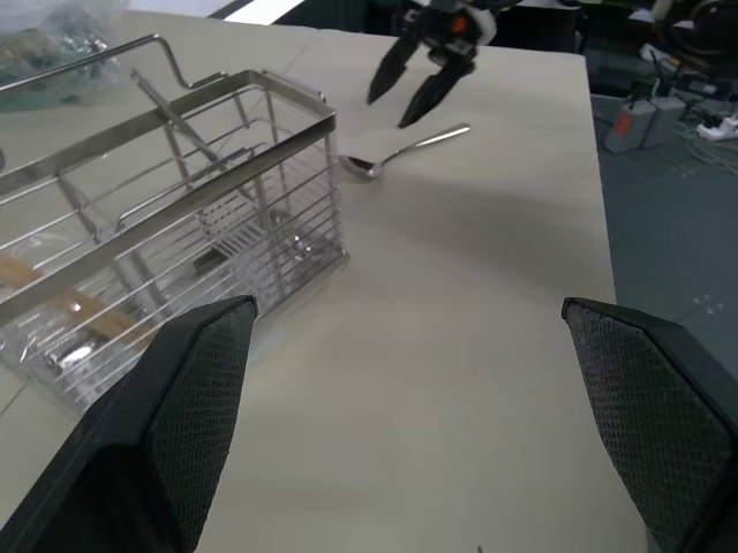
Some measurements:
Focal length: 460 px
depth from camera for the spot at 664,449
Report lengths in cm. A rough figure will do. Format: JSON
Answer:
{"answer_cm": 7}
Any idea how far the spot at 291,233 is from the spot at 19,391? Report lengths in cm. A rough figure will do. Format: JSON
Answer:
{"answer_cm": 20}
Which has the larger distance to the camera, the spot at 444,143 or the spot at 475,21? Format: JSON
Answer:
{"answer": "spot at 444,143"}
